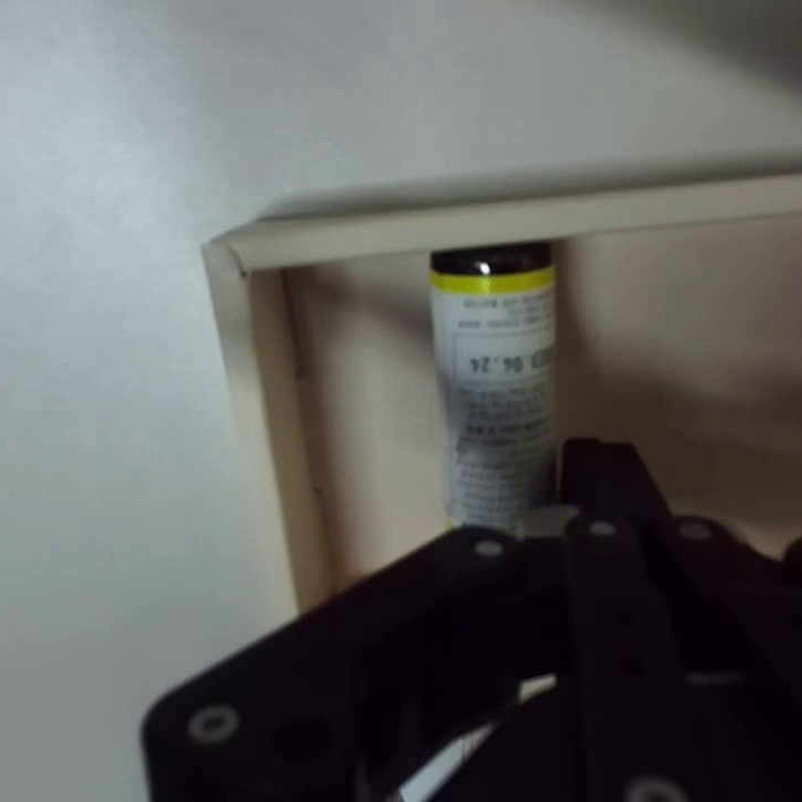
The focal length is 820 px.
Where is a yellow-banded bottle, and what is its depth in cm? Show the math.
Position in the image: (500, 379)
Edges: (439, 388), (554, 388)
Span in the image = 554 − 439 = 115 px
Real span ≈ 2.2 cm
Depth = focal length × real span / span in the image = 820 × 2.2 / 115 = 15.7 cm
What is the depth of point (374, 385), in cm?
17.8
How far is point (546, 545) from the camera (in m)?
0.13
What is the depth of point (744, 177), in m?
0.17
